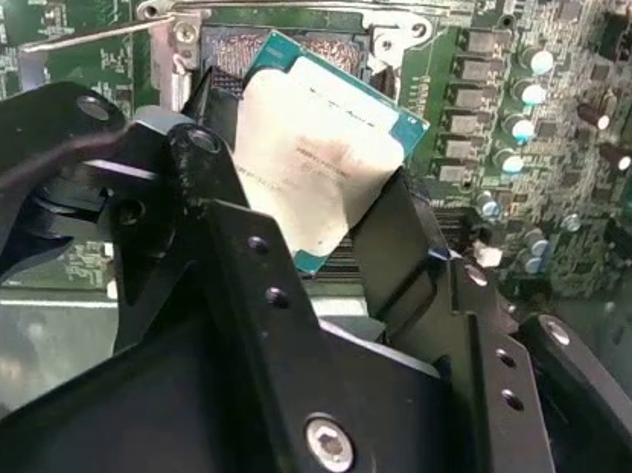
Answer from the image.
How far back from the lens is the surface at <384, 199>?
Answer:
approx. 154 mm
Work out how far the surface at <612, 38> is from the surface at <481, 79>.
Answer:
approx. 48 mm
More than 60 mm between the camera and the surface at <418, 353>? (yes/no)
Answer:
yes
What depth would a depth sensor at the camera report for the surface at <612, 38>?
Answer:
approx. 219 mm
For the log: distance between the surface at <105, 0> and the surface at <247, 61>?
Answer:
approx. 53 mm
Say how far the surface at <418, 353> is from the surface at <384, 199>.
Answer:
approx. 49 mm
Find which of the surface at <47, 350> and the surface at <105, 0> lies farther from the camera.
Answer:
the surface at <47, 350>
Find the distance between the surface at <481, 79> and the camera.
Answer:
approx. 221 mm
